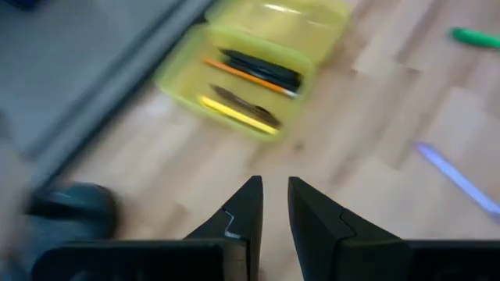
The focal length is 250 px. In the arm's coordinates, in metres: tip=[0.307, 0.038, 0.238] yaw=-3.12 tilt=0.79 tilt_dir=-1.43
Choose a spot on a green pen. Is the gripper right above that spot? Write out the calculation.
Green pen: at (466, 35)
Where the gripper would land: (281, 235)
Offset right in the picture ≈ 0.285 m
Offset up in the picture ≈ 0.273 m
Picture right, in the arm's axes = (cos(yaw), sin(yaw)) = (cos(-3.12), sin(-3.12)) = (-1.000, -0.022)
Picture up, in the arm's axes = (-sin(yaw), cos(yaw)) = (0.022, -1.000)
Move = offset right * picture right + offset up * picture up = 0.285 * (-1.000, -0.022) + 0.273 * (0.022, -1.000) = (-0.279, -0.279) m
Target = tip + move = (0.307, 0.038) + (-0.279, -0.279) = (0.028, -0.241) m
Length of the move = sqrt((-0.279)^2 + (-0.279)^2) = 0.395 m
Lined up (within 0.02 m)? 0.395 >= 0.02, so no
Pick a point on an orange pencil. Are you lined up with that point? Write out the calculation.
Orange pencil: at (217, 65)
Where the gripper would land: (281, 235)
Offset right in the picture ≈ -0.094 m
Offset up in the picture ≈ 0.269 m
Picture right, in the arm's axes = (cos(yaw), sin(yaw)) = (cos(-3.12), sin(-3.12)) = (-1.000, -0.022)
Picture up, in the arm's axes = (-sin(yaw), cos(yaw)) = (0.022, -1.000)
Move = offset right * picture right + offset up * picture up = -0.094 * (-1.000, -0.022) + 0.269 * (0.022, -1.000) = (0.100, -0.267) m
Target = tip + move = (0.307, 0.038) + (0.100, -0.267) = (0.407, -0.229) m
Length of the move = sqrt(0.100^2 + (-0.267)^2) = 0.285 m
Lined up (within 0.02 m)? 0.285 >= 0.02, so no
